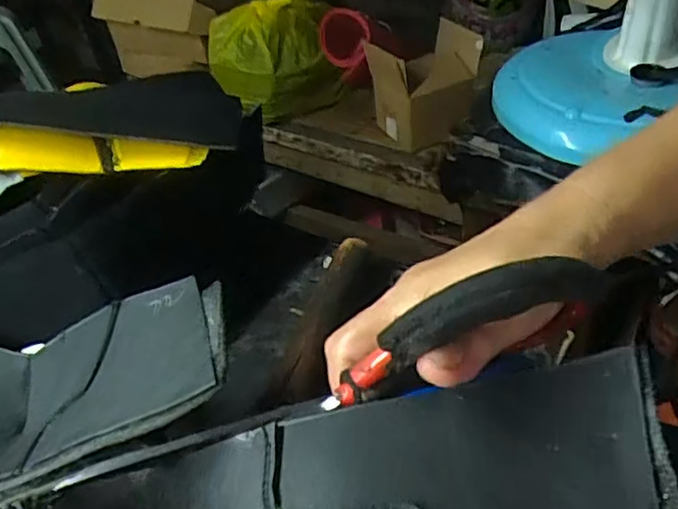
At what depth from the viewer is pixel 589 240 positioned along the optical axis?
0.792 ft

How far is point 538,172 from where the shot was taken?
0.680 m

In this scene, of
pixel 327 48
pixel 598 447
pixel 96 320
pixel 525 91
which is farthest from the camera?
pixel 327 48

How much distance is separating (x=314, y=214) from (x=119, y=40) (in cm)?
58.8

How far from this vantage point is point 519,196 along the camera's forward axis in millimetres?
700

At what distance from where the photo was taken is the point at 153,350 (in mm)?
301

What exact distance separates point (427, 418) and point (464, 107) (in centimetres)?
84.9

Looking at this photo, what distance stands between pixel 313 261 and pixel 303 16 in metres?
0.819

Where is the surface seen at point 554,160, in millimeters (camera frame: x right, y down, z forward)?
(241, -105, 668)

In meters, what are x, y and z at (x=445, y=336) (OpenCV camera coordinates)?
(0.033, 0.026, 0.189)

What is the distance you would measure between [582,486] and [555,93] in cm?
58.2

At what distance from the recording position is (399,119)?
102.1 cm

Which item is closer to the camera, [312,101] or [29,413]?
[29,413]

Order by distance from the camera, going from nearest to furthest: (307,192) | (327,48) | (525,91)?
1. (525,91)
2. (327,48)
3. (307,192)

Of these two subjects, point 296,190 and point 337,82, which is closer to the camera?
point 337,82

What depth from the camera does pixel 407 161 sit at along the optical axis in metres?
1.042

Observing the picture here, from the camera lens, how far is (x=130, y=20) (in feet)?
4.157

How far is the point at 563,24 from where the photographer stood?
88.6cm

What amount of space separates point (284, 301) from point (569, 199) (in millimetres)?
240

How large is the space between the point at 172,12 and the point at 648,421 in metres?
1.221

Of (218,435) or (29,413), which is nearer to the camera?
(218,435)

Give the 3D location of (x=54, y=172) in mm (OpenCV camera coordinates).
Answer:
(-178, -52, 377)

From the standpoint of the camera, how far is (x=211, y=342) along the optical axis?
11.06 inches
